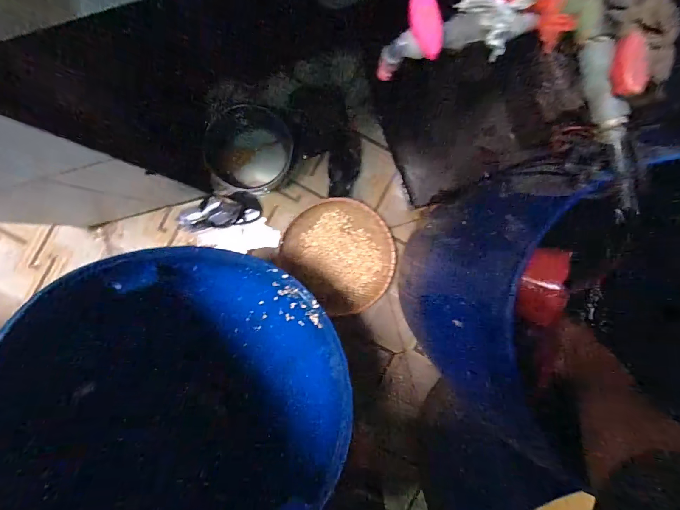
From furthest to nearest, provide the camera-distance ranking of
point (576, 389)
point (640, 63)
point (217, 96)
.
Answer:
1. point (217, 96)
2. point (576, 389)
3. point (640, 63)

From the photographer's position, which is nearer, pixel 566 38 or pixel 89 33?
pixel 566 38

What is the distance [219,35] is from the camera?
0.875 metres

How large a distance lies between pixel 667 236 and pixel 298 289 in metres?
0.672

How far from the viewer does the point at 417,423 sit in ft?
3.448

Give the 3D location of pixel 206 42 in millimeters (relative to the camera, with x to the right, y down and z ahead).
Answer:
(-342, -546, 871)

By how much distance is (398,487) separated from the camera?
3.305 feet

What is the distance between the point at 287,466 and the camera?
2.623 ft

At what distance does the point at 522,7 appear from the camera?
320mm

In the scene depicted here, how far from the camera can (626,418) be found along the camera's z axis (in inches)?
15.85

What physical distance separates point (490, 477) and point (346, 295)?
63.2cm

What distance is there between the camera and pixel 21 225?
1.024 m

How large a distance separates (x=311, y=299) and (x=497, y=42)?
23.27 inches

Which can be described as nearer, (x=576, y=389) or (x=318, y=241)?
(x=576, y=389)

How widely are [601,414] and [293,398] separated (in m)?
0.624

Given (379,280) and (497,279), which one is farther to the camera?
(379,280)

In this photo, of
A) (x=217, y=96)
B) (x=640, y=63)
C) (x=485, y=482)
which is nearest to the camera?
(x=640, y=63)

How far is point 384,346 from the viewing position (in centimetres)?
111.9

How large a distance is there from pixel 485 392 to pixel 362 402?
0.591 m

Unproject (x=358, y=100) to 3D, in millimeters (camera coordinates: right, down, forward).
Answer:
(55, -463, 1018)

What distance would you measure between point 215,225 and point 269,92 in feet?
1.440

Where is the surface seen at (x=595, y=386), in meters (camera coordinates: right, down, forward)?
(0.334, 0.172, 0.444)

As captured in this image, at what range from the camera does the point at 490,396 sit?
1.934 ft
